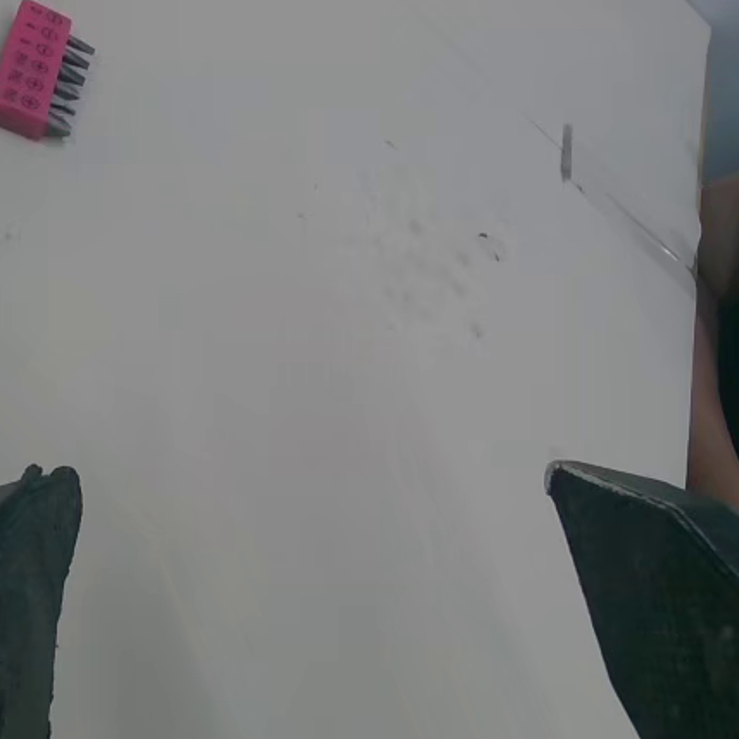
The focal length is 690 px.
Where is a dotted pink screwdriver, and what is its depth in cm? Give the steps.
Position in the image: (40, 71)
Opposite edges: (2, 59), (82, 85)
Size in pixels = sqrt((82 - 2)^2 + (85 - 59)^2) = 84 px
True size ≈ 2.4 cm
Distance = focal length * true size / size in pixels = 690 * 2.4 / 84 = 19.7 cm
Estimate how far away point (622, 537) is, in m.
0.08
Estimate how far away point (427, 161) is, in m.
0.31
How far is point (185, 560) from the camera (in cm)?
17.4
